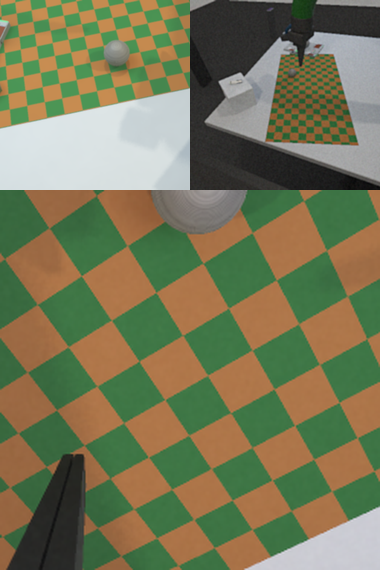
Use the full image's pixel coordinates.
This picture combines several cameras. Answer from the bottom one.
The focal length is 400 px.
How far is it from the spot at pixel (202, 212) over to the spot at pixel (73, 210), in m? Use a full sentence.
The segment joining the spot at pixel (202, 212) and the spot at pixel (73, 210) has a length of 0.069 m.
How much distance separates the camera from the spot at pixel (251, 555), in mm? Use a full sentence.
The spot at pixel (251, 555) appears at a camera distance of 292 mm.
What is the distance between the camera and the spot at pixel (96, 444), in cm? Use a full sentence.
The z-distance from the camera to the spot at pixel (96, 444) is 24.0 cm.
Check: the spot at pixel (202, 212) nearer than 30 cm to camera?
Yes
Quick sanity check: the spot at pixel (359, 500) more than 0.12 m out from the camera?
Yes
